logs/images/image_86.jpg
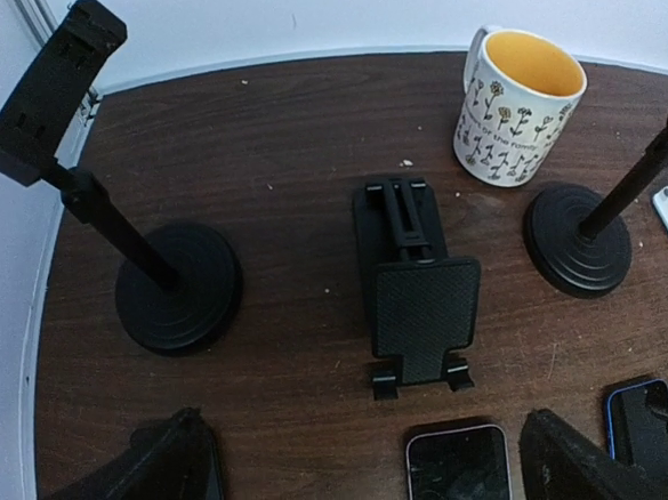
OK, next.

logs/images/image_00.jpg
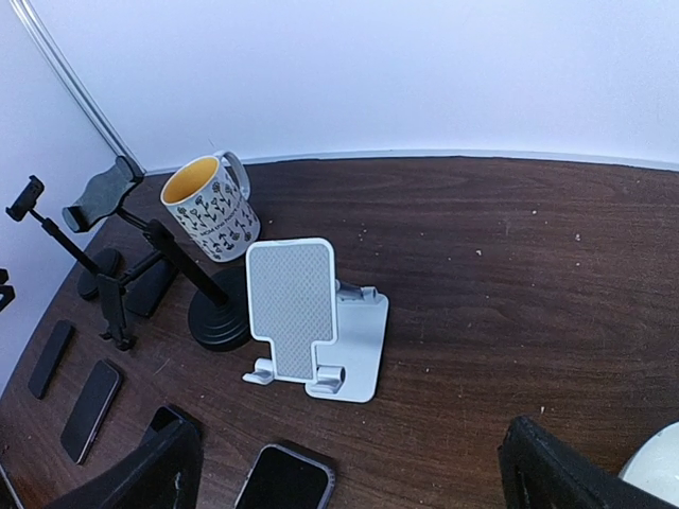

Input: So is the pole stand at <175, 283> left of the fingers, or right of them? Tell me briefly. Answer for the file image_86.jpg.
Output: The answer is left.
